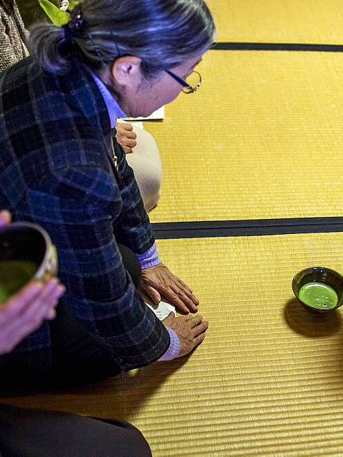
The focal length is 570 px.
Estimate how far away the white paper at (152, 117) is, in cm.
240.2
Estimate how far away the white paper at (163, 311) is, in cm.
180.3
